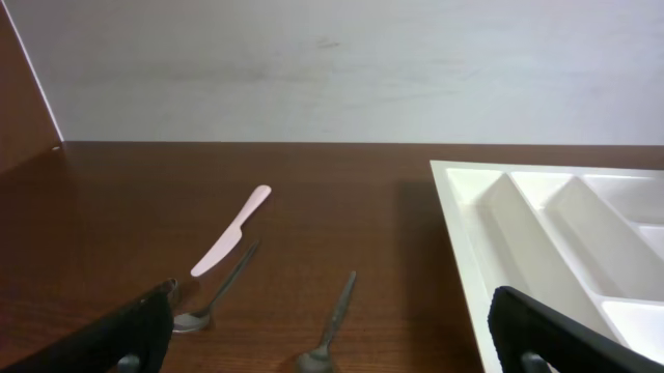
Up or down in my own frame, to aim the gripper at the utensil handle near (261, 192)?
Down

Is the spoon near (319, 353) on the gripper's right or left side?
Left

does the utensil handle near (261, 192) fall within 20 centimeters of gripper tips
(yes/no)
No

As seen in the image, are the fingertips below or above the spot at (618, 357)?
Above

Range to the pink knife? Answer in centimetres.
About 38.1 centimeters

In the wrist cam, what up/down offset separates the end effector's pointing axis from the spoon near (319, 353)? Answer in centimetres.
15.8 centimeters down

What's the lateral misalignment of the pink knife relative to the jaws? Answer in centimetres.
11.5 centimeters to the left

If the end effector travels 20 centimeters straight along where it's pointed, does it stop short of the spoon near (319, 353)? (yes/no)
No

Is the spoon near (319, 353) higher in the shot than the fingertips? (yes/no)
No

